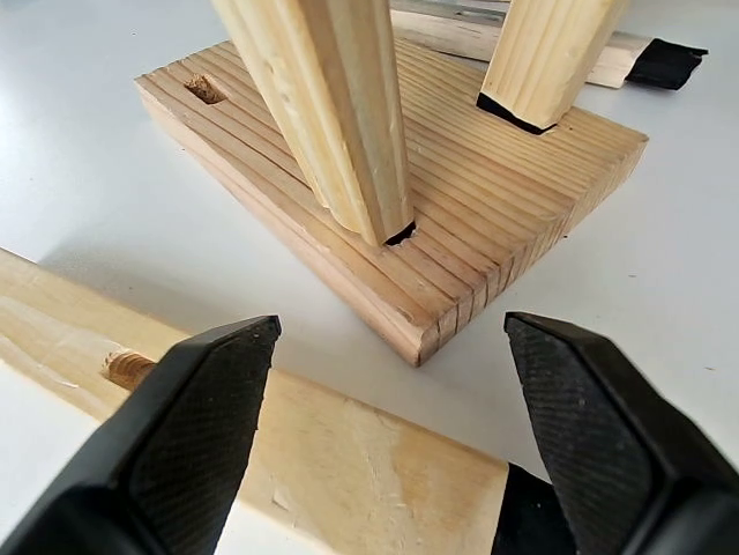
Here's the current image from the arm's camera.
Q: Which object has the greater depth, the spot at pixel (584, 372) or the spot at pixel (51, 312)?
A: the spot at pixel (51, 312)
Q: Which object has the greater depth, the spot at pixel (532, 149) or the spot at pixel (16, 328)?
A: the spot at pixel (532, 149)
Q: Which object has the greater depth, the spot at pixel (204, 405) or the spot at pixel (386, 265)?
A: the spot at pixel (386, 265)
